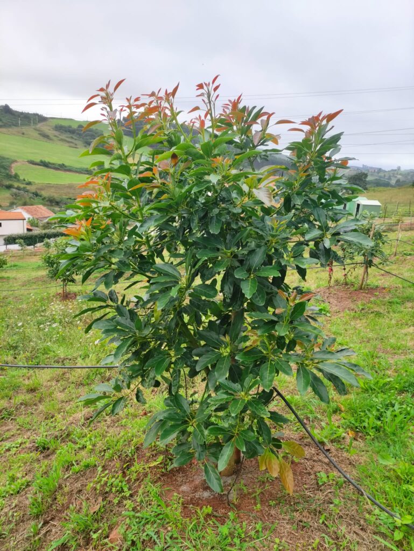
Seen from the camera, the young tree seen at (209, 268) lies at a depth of 1.90 meters.
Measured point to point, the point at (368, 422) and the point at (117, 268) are 1.63 meters apart.
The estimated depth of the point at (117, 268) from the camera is 1.92 meters.
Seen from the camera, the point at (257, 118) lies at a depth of 1.92 meters.
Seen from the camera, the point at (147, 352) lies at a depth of 1.96 meters.
